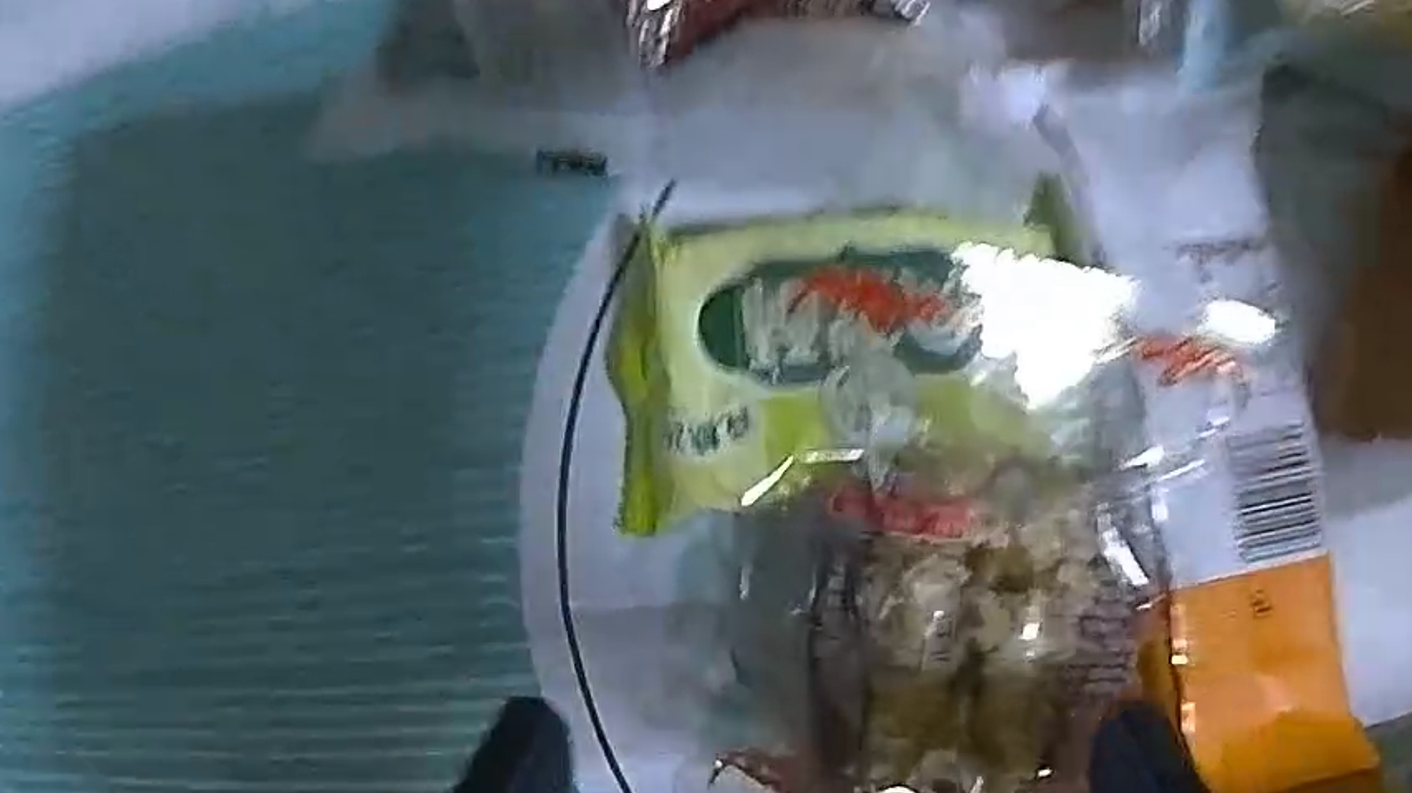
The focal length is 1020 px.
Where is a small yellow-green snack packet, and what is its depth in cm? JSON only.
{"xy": [773, 351], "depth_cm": 13.6}
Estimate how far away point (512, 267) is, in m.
0.155
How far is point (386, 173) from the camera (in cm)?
15.6
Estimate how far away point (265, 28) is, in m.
0.158
